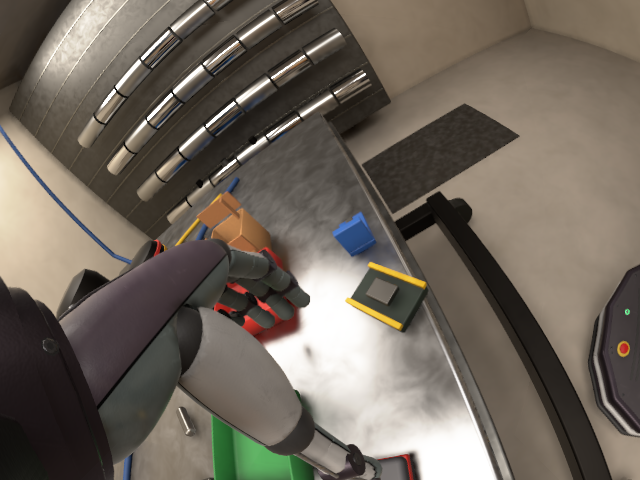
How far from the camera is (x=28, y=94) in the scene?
1279 mm

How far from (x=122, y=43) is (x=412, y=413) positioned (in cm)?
245.4

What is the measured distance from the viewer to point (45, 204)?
5.073 feet

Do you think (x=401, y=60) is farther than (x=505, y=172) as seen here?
Yes

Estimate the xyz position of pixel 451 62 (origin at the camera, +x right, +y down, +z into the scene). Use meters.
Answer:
(1.351, -1.824, 2.352)

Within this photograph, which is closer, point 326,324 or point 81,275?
point 326,324

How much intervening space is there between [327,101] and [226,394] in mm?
2017

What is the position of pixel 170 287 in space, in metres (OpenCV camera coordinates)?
(-0.044, 0.014, 0.077)

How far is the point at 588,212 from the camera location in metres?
0.95

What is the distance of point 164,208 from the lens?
235.2 centimetres

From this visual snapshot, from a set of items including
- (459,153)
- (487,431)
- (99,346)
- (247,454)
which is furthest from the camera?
(459,153)

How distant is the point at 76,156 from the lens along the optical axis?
1795 mm

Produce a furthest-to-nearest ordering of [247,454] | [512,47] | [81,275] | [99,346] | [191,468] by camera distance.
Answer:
[512,47] > [81,275] > [191,468] > [247,454] > [99,346]

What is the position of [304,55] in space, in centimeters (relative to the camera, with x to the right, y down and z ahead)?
(-10.0, -118.6, 158.7)

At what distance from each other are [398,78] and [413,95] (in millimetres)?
244

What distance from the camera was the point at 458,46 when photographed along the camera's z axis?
2.23 meters

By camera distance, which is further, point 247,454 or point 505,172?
point 505,172

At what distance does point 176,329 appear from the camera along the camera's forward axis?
2.74 inches

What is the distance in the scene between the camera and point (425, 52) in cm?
226.9

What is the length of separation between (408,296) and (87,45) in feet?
8.30

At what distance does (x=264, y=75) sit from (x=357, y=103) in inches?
30.09

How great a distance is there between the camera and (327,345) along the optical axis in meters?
0.41

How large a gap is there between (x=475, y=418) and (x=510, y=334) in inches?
28.08
